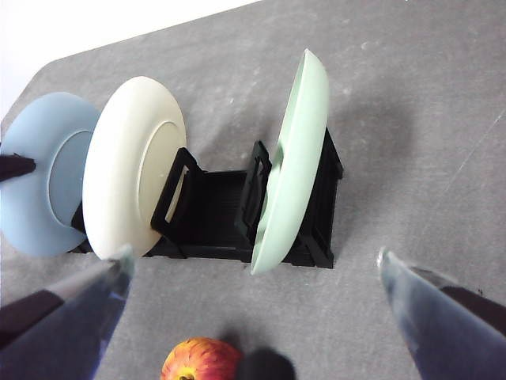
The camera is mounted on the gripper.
the blue plate at x=51, y=131 depth from viewpoint ... 39 centimetres
gripper-frame in-plane TCP move to the apple at x=201, y=358 ... left by 5 centimetres, down by 16 centimetres
estimated depth of the apple at x=201, y=358 ... 29 centimetres
the blue plate at x=51, y=131 left/right from fingers ... left by 22 centimetres
